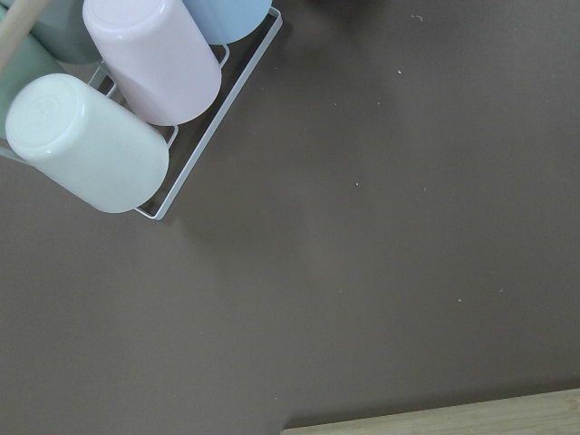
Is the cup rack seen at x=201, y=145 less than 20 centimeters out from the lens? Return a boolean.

False

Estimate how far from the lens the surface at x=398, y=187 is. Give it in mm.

379 millimeters from the camera.

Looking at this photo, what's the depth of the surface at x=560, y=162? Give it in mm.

It's 365 millimeters away.

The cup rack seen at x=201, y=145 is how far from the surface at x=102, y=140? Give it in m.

roughly 0.143 meters

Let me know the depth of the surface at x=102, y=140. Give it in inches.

The depth is 10.3 inches.

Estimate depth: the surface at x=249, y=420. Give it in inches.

Close to 14.7 inches.

